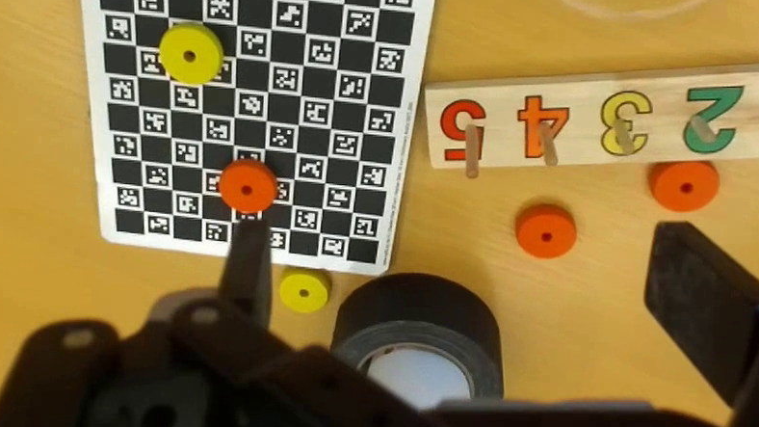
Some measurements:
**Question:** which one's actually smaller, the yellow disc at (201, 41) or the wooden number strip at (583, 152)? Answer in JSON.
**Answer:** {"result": "yellow disc"}

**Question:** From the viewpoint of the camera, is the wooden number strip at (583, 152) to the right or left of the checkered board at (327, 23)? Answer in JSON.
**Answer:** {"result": "right"}

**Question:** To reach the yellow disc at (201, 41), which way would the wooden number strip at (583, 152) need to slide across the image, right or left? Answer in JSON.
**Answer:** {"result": "left"}

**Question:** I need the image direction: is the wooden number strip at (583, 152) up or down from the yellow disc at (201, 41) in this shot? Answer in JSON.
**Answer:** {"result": "down"}

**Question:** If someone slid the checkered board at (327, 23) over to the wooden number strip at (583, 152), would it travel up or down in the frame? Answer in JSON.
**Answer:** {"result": "down"}

